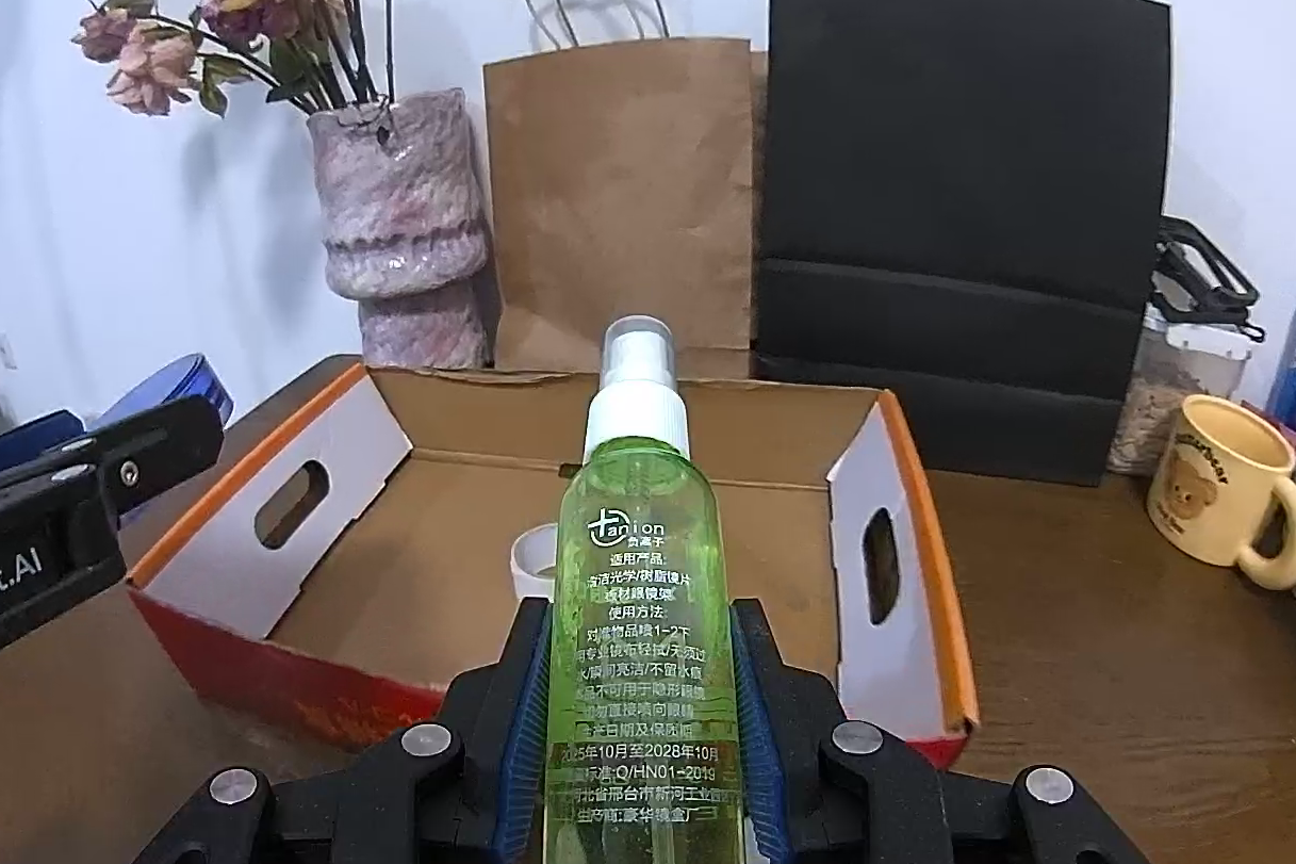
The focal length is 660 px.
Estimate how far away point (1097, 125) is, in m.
0.27
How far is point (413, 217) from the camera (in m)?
0.42
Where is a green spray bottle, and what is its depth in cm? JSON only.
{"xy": [641, 762], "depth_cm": 8.4}
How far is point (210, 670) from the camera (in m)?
0.22
